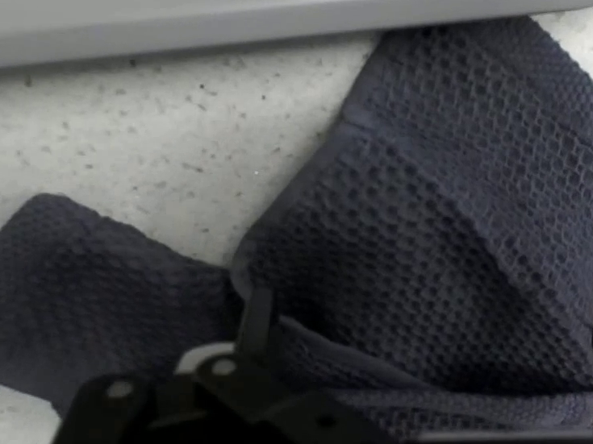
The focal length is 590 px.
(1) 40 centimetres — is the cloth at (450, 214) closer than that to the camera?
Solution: Yes
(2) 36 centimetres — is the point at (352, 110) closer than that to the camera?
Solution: Yes
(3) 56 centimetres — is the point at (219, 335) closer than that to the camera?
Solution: Yes
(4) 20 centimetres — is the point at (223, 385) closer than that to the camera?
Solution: Yes
